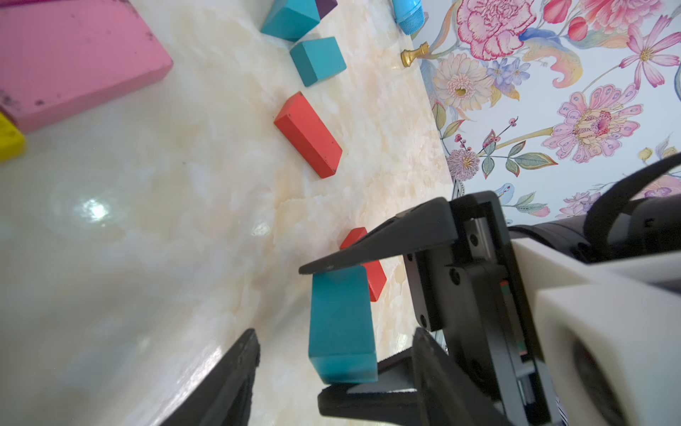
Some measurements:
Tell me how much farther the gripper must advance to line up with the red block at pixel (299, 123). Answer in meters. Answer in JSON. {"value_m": 0.120}
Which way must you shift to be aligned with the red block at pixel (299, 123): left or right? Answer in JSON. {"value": "left"}
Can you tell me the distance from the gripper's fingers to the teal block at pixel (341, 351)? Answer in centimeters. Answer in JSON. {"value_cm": 0.5}
